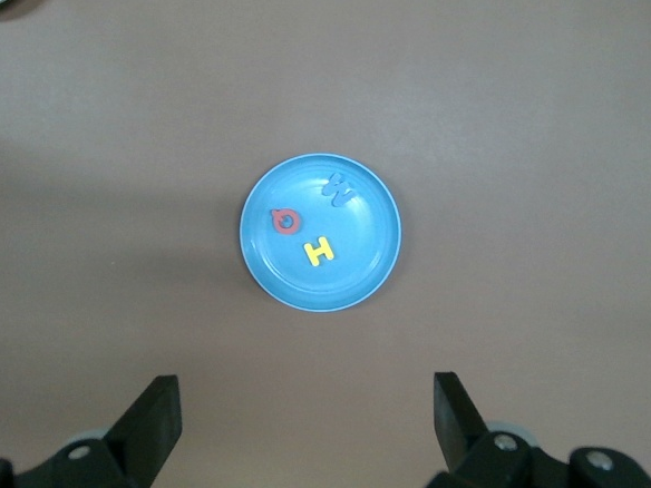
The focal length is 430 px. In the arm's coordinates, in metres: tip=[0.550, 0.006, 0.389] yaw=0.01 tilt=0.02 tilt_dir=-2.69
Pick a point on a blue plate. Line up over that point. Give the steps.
Blue plate: pixel (320, 223)
Where the gripper would land: (332, 230)
Error right in the picture ≈ -0.015 m
Error up in the picture ≈ 0.010 m
Picture right, in the arm's axes = (cos(yaw), sin(yaw)) = (cos(0.01), sin(0.01)) = (1.000, 0.010)
Picture up, in the arm's axes = (-sin(yaw), cos(yaw)) = (-0.010, 1.000)
Move = error right × picture right + error up × picture up = -0.015 × (1.000, 0.010) + 0.010 × (-0.010, 1.000) = (-0.015, 0.010) m
New position = tip + move = (0.550, 0.006) + (-0.015, 0.010) = (0.535, 0.016) m
Distance to move = √((-0.015)² + 0.010²) = 0.018 m
Lined up before moving (within 0.02 m)? 0.018 < 0.02, so yes
